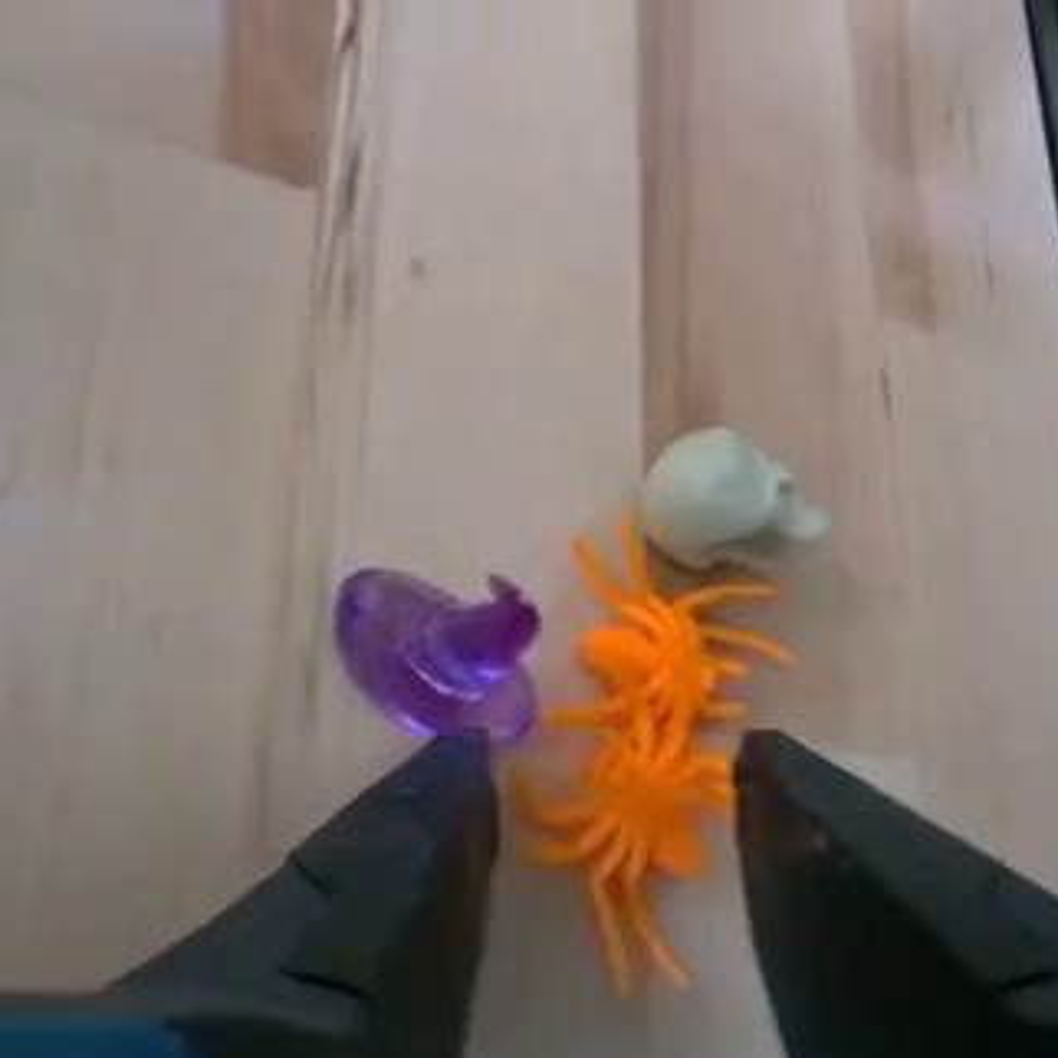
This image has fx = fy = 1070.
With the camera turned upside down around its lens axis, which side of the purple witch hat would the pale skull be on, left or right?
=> left
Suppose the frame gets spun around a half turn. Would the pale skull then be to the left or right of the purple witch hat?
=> left
